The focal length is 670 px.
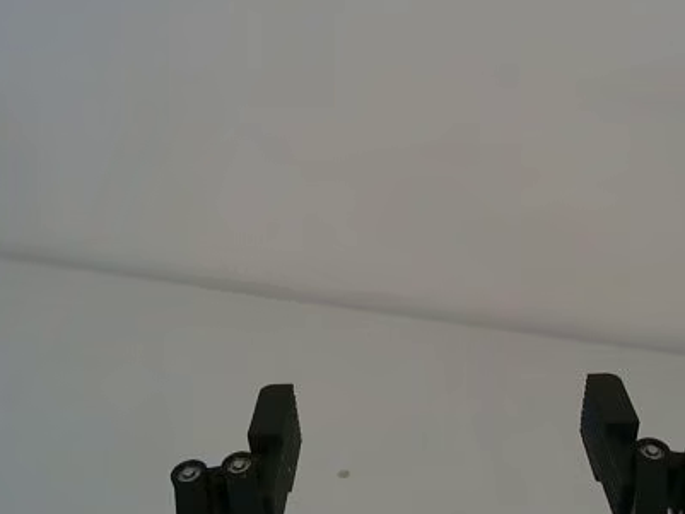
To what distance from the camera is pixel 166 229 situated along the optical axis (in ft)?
2.028

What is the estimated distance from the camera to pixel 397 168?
513 mm

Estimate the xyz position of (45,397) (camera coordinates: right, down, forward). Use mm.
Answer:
(-196, 94, 459)

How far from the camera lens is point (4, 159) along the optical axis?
2.115ft

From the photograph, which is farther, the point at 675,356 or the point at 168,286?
the point at 168,286

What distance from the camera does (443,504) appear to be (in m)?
0.365

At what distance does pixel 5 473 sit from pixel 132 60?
319 millimetres

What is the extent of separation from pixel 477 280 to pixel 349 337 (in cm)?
11.2

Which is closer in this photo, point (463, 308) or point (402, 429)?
point (402, 429)

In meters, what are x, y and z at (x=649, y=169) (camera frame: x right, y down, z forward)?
(0.213, -0.061, 0.451)

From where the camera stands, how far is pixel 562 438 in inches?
16.28

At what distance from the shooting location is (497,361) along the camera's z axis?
49.5 centimetres

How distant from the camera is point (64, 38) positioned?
565mm

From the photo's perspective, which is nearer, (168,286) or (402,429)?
(402,429)

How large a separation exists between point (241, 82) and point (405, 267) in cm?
18.9

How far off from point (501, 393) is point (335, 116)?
0.236 meters

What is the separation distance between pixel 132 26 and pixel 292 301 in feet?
0.822

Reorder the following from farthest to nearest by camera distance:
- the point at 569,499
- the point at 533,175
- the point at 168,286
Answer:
the point at 168,286
the point at 533,175
the point at 569,499

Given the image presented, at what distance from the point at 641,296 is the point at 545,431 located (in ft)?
0.487

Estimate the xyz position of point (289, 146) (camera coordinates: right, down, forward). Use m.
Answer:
(-0.040, -0.085, 0.537)

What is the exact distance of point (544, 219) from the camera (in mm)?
493

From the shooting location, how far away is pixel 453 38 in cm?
45.5

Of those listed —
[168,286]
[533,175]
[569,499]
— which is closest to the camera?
[569,499]
